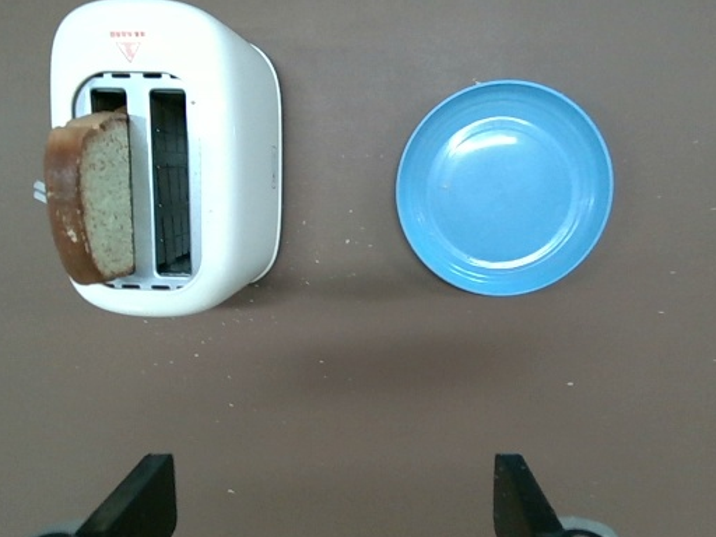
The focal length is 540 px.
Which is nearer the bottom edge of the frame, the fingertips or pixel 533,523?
Pixel 533,523

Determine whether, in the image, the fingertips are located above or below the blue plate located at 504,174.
Below

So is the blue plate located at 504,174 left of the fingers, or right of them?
Right

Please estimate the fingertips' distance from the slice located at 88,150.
Approximately 10.0 inches

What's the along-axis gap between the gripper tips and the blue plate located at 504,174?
Approximately 14.3 inches

